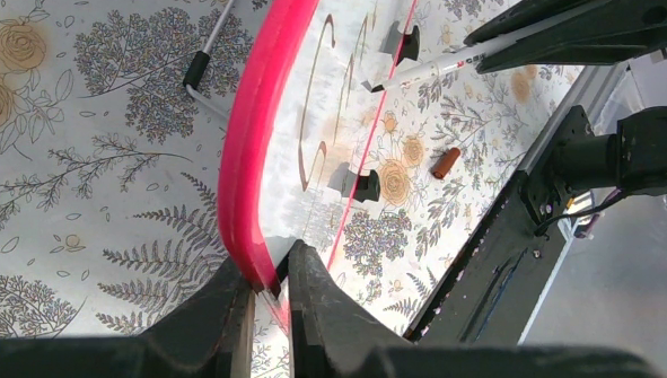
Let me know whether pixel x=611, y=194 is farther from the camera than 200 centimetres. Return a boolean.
False

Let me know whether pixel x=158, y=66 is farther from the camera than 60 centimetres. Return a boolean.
False

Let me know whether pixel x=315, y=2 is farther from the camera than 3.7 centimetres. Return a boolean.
True

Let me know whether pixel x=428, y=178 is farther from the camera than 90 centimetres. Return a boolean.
False

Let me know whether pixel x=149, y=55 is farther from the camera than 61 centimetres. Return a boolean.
False

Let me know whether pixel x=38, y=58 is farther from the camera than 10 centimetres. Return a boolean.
True

